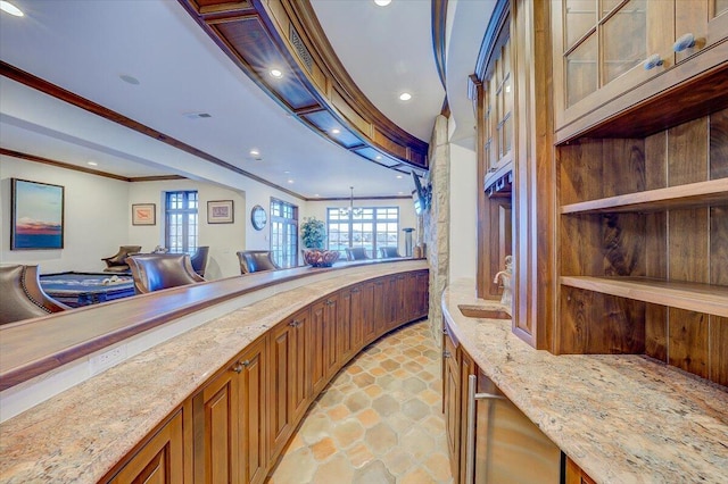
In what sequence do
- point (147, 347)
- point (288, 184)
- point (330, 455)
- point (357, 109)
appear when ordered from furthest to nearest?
1. point (288, 184)
2. point (357, 109)
3. point (330, 455)
4. point (147, 347)

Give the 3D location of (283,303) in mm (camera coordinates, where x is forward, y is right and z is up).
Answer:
(1826, -537, -415)

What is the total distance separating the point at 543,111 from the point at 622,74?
0.88ft

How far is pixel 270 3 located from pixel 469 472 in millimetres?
2554

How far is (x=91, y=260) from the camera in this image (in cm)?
594

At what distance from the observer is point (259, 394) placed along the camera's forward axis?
1.36 metres

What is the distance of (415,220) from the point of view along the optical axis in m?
9.07

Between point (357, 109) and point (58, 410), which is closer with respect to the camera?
point (58, 410)

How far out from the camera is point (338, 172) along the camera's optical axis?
600 cm

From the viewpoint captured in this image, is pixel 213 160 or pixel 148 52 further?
pixel 213 160

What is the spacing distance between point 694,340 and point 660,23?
92 centimetres

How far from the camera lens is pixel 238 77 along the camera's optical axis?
2.50m

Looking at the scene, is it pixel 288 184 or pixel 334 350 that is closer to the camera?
pixel 334 350

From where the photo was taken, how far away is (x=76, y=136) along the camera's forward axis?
3076 mm

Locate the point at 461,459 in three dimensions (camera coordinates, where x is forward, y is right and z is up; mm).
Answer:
(1330, 475, -1063)

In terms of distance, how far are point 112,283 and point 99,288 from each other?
0.72 feet

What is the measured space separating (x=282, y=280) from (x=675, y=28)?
7.52 ft

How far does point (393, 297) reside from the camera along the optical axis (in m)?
3.83

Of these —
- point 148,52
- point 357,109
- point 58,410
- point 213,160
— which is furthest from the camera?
point 213,160

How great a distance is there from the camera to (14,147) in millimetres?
4578

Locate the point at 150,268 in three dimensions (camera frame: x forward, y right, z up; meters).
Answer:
(2.28, -1.79, -0.22)

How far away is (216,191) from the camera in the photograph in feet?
21.0

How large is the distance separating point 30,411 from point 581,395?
4.81 ft
